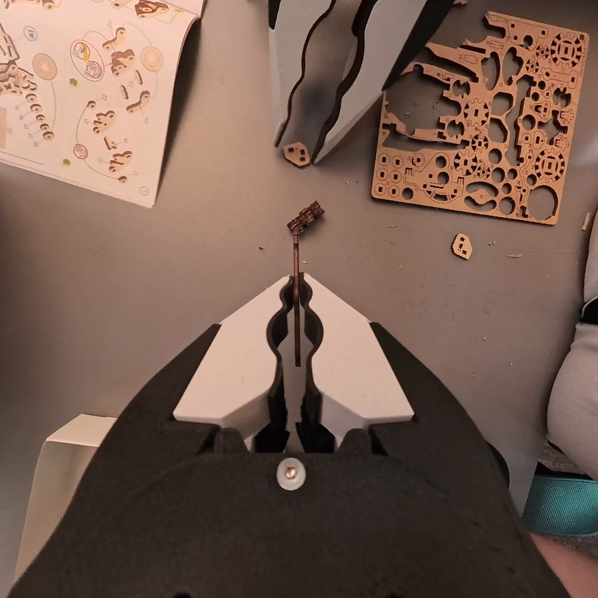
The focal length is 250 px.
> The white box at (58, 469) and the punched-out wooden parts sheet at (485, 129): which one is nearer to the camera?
the white box
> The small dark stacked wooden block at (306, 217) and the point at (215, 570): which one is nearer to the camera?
the point at (215, 570)
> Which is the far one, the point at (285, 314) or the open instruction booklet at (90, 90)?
the open instruction booklet at (90, 90)
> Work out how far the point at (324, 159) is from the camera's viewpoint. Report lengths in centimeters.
roughly 21.0 centimeters
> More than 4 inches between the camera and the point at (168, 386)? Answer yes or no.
no
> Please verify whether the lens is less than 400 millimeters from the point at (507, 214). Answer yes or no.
yes
